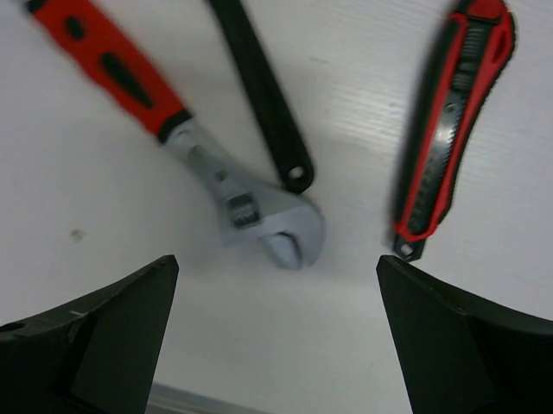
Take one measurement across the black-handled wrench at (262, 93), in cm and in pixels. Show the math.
Physical size: about 2.1 cm
Edges: (248, 99), (280, 86)
Size in pixels = sqrt((280 - 248)^2 + (99 - 86)^2) = 35 px
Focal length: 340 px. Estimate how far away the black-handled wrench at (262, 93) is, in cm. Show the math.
Depth = focal length * physical size / size in pixels = 340 * 2.1 / 35 = 20.4 cm
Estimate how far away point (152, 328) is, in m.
0.120
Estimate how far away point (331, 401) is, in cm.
27.3
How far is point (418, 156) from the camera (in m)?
0.200
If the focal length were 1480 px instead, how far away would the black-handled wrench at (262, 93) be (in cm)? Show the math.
Depth = focal length * physical size / size in pixels = 1480 * 2.1 / 35 = 88.8 cm
